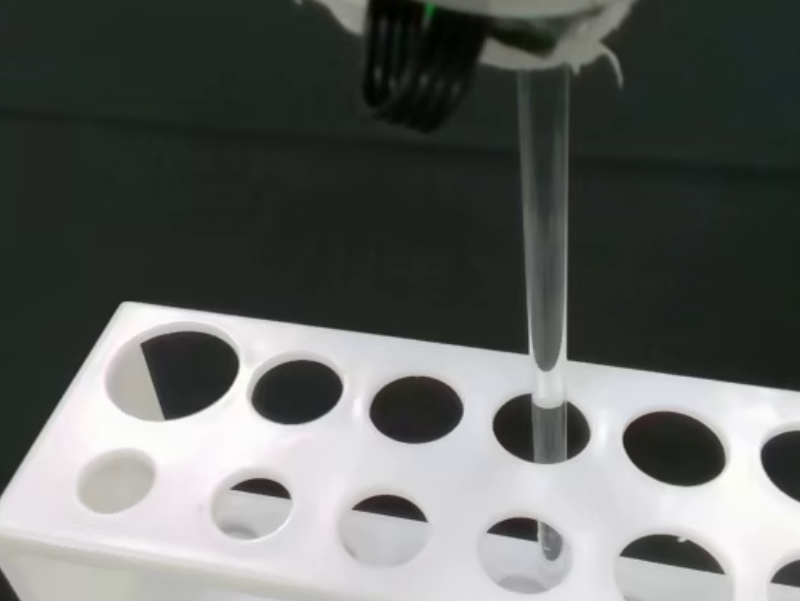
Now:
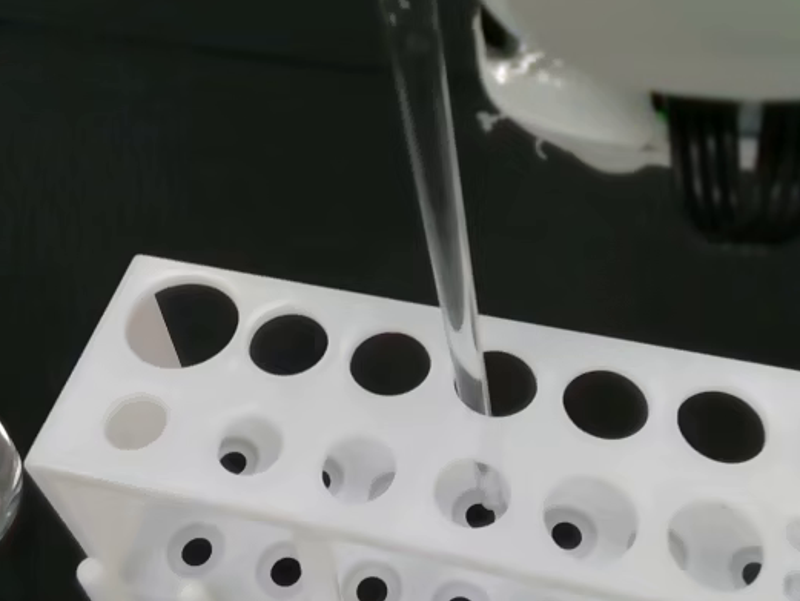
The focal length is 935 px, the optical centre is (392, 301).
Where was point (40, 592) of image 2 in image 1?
out of view
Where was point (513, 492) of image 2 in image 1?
[576, 549]
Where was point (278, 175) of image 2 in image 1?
[279, 252]
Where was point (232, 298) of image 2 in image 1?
[232, 345]
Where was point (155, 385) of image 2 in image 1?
[140, 438]
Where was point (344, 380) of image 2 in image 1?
[363, 428]
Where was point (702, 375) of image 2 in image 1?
[782, 412]
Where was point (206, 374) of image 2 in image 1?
[200, 425]
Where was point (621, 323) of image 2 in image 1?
hidden
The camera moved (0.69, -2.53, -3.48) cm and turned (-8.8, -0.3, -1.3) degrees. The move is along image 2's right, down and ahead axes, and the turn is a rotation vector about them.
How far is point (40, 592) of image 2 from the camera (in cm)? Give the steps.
Match in image 1: out of view, so can't triangulate
Estimated depth ≈ 30.7 cm
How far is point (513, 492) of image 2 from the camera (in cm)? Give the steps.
Match in image 1: (576, 549)
Lens distortion: small
Without the rotation = (576, 549) rotated by (8.8, 0.3, 1.3) degrees = (572, 404)
Disparity in y = 404 - 492 = -88 px
Pixels from centre = 404 - 301 = 103 px
Depth = (focal length · move down - pixels from centre · move ahead) / disparity = (935 · (-2.53) - 103 · (-3.48)) / (-88) = (-2365.55 - (-358.44)) / (-88) = -2007.11 / (-88) = 22.8 cm
